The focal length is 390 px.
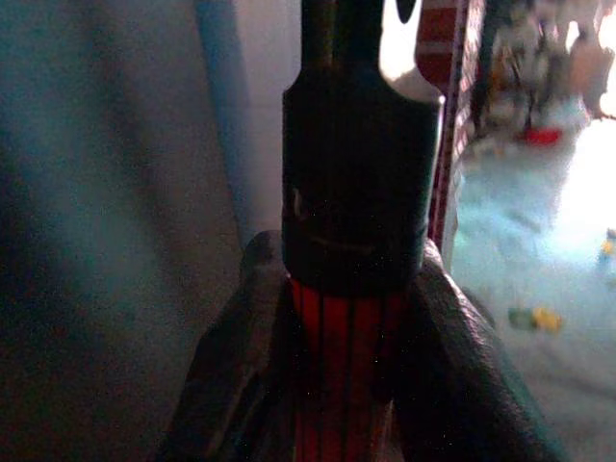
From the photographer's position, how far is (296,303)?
0.068 m

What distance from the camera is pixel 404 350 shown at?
0.227 feet

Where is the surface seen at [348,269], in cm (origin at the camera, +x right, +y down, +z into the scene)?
(0.6, 0.6, 6.0)

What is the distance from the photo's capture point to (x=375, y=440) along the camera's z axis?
0.082m

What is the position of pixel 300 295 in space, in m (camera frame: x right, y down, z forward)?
(-0.002, 0.011, 0.067)

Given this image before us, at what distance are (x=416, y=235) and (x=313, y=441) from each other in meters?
0.052

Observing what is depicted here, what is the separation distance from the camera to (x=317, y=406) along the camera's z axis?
0.077 metres

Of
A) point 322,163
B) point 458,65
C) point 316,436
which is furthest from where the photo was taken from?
point 458,65

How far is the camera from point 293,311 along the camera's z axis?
0.068 metres

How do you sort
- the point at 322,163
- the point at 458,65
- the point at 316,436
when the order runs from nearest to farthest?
the point at 322,163
the point at 316,436
the point at 458,65

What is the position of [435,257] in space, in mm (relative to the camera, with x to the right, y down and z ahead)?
(24, 5, 74)

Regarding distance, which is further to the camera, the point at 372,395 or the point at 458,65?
the point at 458,65

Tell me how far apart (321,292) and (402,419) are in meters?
0.029

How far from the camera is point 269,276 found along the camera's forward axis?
0.232ft

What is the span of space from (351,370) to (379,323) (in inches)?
0.45

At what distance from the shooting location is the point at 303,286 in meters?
0.065

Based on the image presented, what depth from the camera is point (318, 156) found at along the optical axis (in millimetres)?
56

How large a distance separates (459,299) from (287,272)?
0.030m

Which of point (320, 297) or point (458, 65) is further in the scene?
point (458, 65)

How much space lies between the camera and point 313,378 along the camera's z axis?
7.4 cm

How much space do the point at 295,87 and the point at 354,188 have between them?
18 mm
